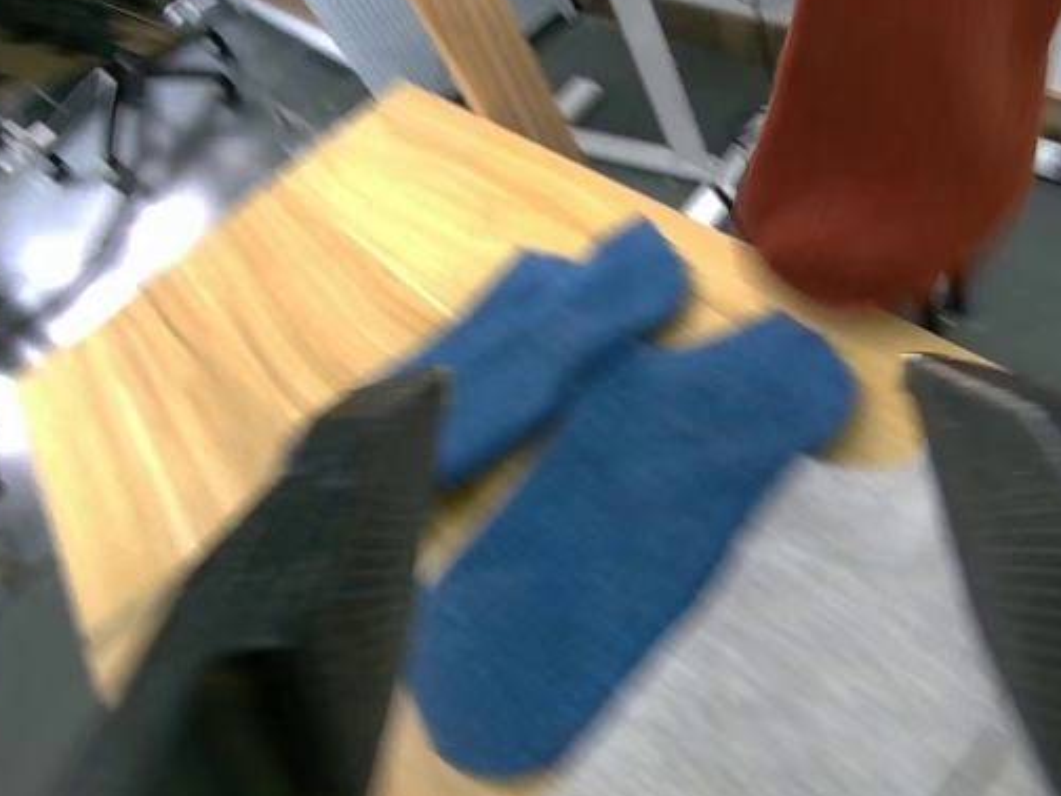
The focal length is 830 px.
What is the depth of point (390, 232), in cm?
42.9
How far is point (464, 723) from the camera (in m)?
0.232
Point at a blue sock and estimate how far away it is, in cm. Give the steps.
Pixel: (672, 445)
Edge pixels: (432, 738), (788, 319)
Span in pixels = √((788 - 432)² + (738 - 319)²) = 550 px
Real span ≈ 17.1 cm
Depth = focal length · real span / span in pixels = 830 · 17.1 / 550 = 25.8 cm
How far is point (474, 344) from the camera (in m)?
0.336
